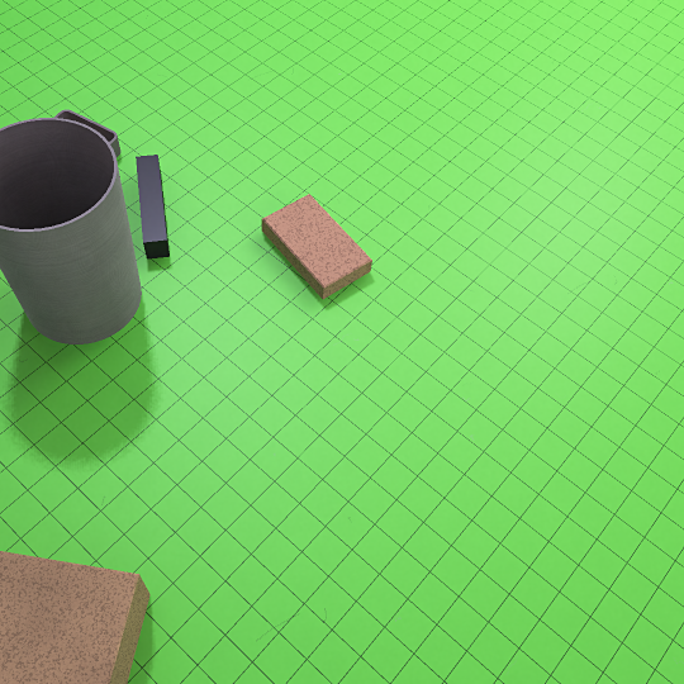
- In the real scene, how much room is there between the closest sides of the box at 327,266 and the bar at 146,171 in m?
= 0.053
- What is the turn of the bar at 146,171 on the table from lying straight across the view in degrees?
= 79
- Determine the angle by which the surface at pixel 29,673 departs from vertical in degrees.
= 90
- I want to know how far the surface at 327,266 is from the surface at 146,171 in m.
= 0.121
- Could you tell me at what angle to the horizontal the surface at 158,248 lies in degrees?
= 90
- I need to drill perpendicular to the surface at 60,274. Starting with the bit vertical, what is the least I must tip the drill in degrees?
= 88
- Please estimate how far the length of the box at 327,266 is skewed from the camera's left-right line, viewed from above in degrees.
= 52
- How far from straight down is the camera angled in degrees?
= 32
